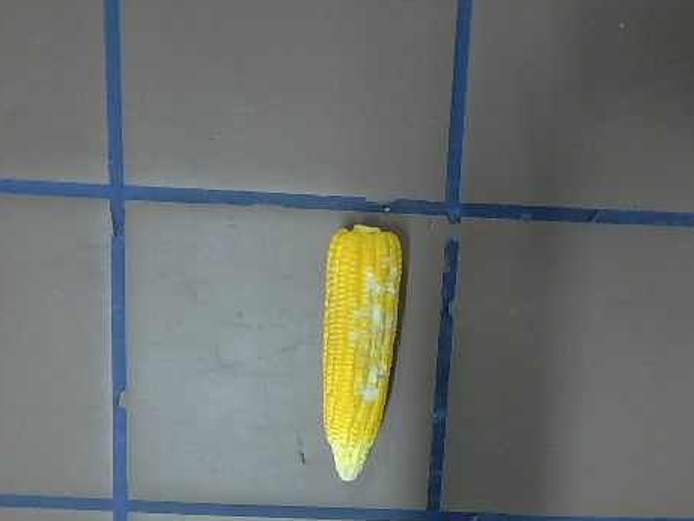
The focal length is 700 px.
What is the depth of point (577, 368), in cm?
52.7
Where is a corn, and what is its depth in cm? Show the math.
Pixel: (363, 282)
Endpoints: (347, 481), (367, 227)
Size in pixels = √((367 - 347)² + (481 - 227)²) = 255 px
Actual size ≈ 18.3 cm
Depth = focal length · actual size / size in pixels = 700 · 18.3 / 255 = 50.2 cm
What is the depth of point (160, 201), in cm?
49.6
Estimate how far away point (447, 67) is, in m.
0.48
